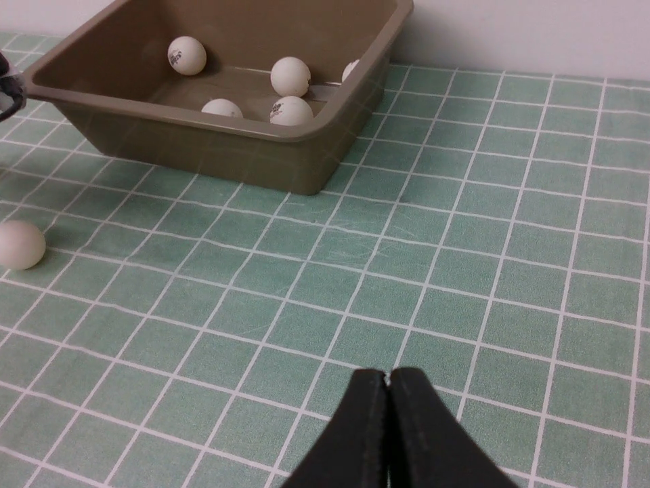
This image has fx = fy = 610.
Operator: Please tell me the depth of the spot at pixel (38, 309) as seen from the camera. No need to be exact. Tell me briefly.
Robot: Estimated at 49cm.
Operator: Which of the spot at pixel (502, 318) or the spot at pixel (42, 289) is the shorter distance from the camera? Tell me briefly.
Robot: Going with the spot at pixel (502, 318).
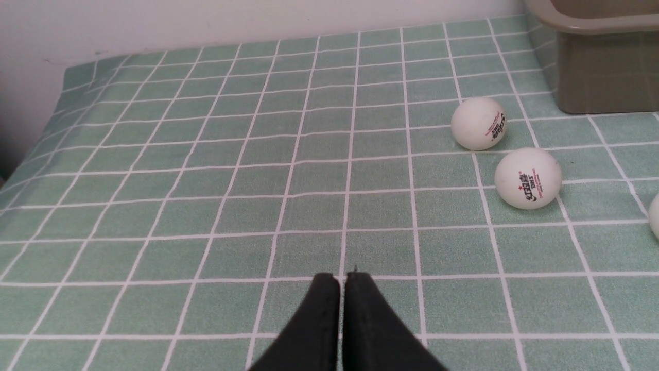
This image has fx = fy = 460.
Operator: Please tell me the depth of the spot at pixel (278, 196) as seen from the camera. No need to be exact. Tell me briefly.
Robot: Estimated at 39cm.
Operator: Which of the spot at pixel (583, 201) or the spot at pixel (219, 156) is the shorter distance from the camera? Tell me briefly.
Robot: Going with the spot at pixel (583, 201).
